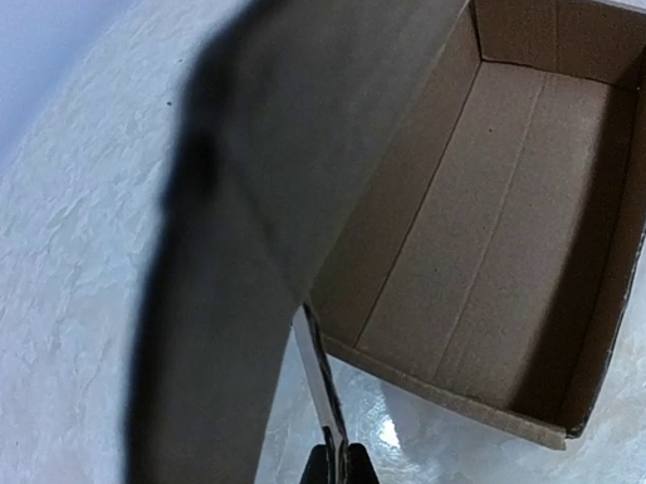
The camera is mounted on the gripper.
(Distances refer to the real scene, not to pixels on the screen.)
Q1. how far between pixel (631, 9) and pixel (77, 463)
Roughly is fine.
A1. around 37 centimeters

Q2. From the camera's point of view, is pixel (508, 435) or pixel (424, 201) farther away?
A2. pixel (424, 201)

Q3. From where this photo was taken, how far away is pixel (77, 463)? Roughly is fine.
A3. around 22 centimeters

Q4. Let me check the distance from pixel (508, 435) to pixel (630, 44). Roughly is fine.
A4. around 18 centimeters

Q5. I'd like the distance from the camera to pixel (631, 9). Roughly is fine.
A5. around 14 centimeters

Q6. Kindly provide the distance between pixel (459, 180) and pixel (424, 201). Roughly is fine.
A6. around 2 centimeters

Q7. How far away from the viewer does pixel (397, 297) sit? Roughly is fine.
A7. around 19 centimeters

